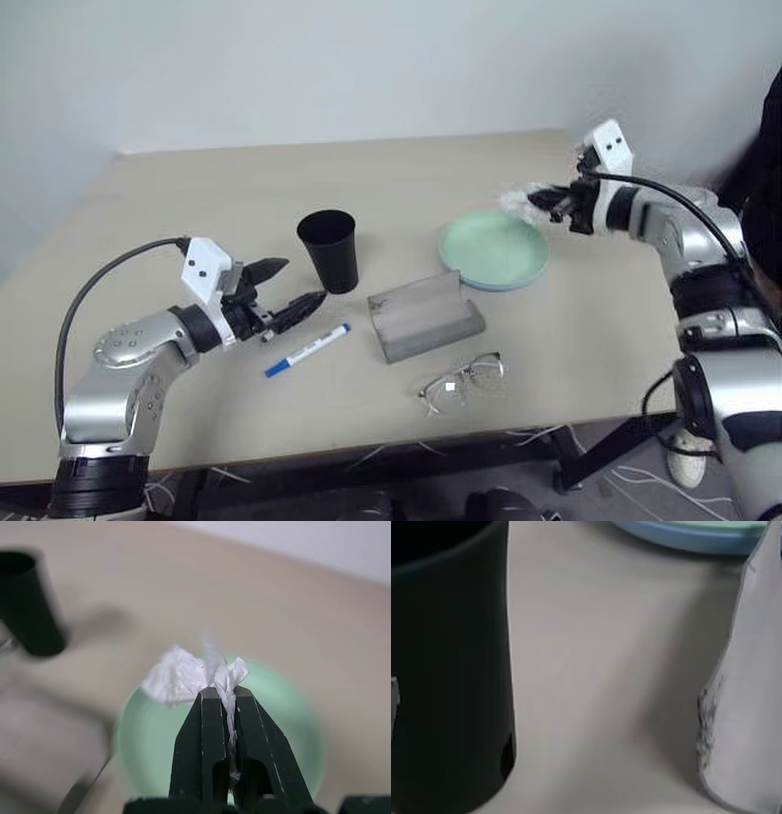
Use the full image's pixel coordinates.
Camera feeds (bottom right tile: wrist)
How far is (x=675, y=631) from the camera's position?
28.5cm

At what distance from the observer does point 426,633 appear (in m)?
0.155

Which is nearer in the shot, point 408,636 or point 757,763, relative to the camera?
point 408,636

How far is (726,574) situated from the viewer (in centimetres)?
32.1

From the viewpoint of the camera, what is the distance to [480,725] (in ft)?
0.627

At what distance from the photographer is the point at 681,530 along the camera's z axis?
0.321 m

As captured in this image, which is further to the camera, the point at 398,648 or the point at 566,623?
the point at 566,623

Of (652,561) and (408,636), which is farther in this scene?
(652,561)

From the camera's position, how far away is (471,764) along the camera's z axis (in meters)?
0.198

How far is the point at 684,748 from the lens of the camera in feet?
0.766

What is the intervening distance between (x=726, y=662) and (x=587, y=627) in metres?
0.090

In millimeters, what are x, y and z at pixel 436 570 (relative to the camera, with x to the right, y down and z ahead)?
(-36, -24, 143)

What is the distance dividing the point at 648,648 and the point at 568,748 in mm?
68

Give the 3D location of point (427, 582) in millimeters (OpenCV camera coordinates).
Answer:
(-39, -21, 143)

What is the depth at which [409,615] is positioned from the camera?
0.485ft

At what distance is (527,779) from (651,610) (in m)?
0.115

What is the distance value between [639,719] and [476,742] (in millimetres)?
76

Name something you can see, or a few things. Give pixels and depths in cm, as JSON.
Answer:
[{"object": "light blue plate", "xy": [660, 529], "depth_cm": 32.7}]
